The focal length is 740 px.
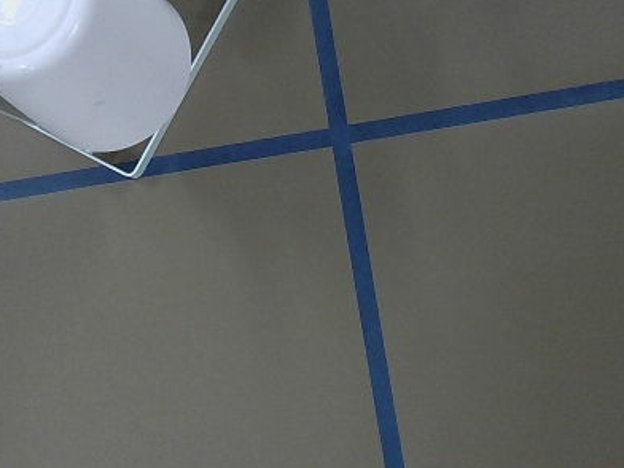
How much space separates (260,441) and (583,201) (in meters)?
0.21

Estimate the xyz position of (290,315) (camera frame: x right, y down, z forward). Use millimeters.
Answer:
(-12, 43, 395)

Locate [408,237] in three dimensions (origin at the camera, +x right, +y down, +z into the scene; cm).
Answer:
(5.0, 0.2, 39.5)

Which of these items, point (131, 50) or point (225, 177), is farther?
point (225, 177)

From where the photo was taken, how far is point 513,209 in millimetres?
395

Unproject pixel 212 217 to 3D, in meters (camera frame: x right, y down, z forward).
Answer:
(-0.053, -0.009, 0.394)

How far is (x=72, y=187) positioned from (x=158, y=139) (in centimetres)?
5.4

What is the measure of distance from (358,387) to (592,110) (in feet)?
0.62

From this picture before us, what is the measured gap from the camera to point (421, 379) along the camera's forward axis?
1.297ft

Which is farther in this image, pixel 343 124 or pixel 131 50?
pixel 343 124

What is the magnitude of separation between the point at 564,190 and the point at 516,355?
0.09m

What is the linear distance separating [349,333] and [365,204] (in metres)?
0.07

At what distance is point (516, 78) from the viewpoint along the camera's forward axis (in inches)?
15.51

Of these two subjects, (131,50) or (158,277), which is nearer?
(131,50)

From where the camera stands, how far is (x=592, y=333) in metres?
0.40

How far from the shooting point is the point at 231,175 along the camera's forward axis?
1.293ft

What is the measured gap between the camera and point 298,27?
0.39 meters

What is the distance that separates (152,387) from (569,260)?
0.23 metres

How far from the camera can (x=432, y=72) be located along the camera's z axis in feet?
1.29

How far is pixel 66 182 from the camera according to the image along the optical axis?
39.3 centimetres

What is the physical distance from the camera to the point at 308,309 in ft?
1.29
